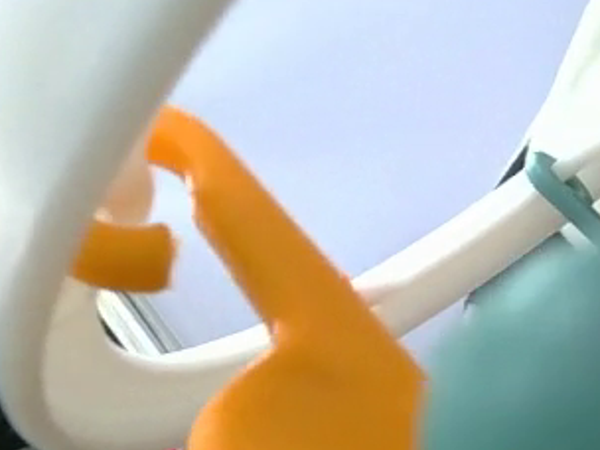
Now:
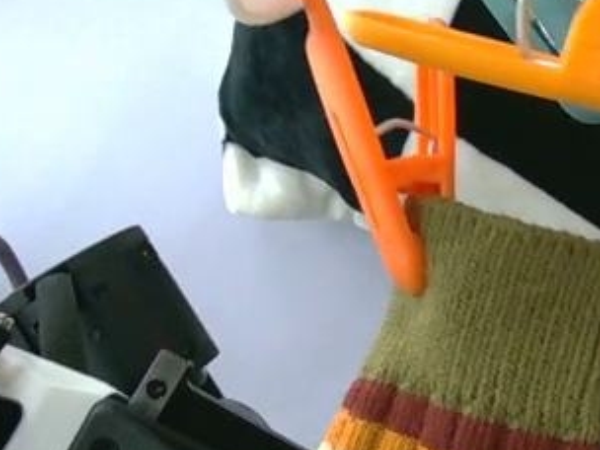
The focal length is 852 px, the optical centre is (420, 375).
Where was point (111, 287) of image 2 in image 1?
moved
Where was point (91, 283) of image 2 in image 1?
moved
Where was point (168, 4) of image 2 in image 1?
[445, 163]
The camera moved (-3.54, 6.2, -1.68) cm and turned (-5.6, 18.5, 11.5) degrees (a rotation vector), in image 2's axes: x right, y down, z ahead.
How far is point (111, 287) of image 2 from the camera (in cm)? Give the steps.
Same point in image 1: it moved, so can't triangulate
Depth ≈ 29.7 cm
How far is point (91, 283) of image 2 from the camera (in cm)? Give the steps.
Same point in image 1: it moved, so can't triangulate
Depth ≈ 29.3 cm
